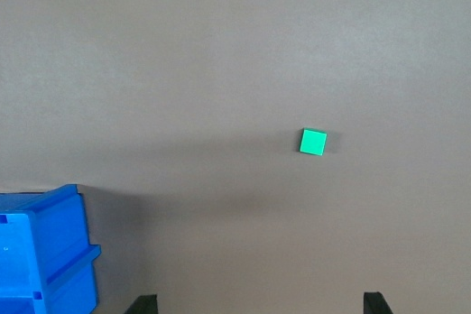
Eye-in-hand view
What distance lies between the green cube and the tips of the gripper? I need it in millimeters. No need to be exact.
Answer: Approx. 402 millimetres
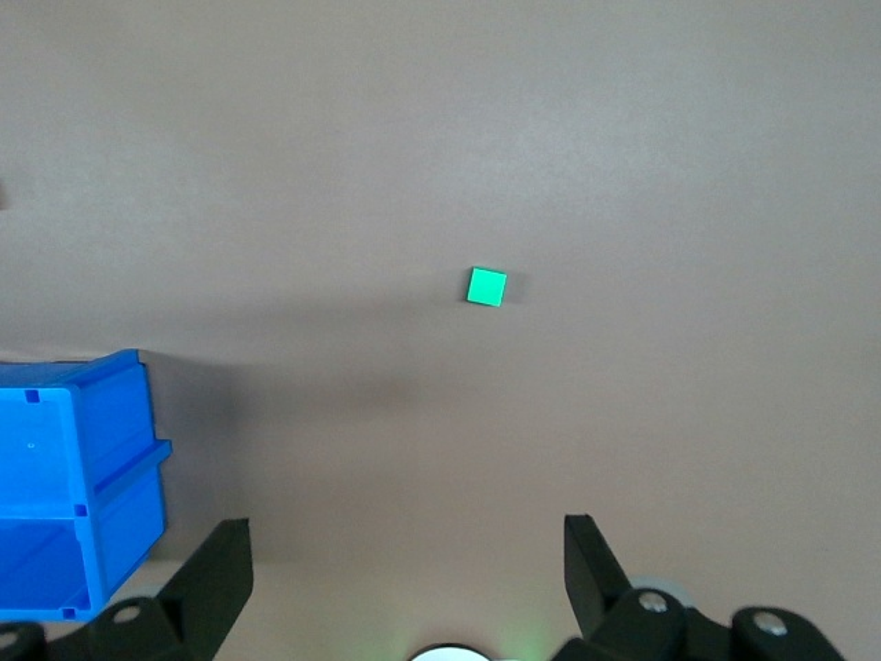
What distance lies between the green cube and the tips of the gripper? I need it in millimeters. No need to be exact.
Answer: Approx. 425 millimetres
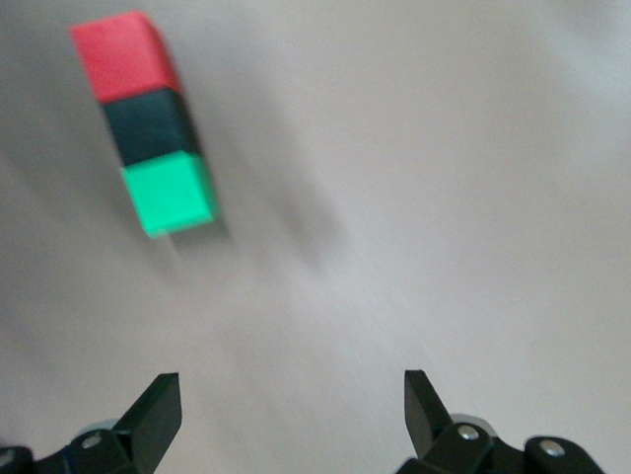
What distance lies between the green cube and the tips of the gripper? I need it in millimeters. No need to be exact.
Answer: Approx. 108 millimetres
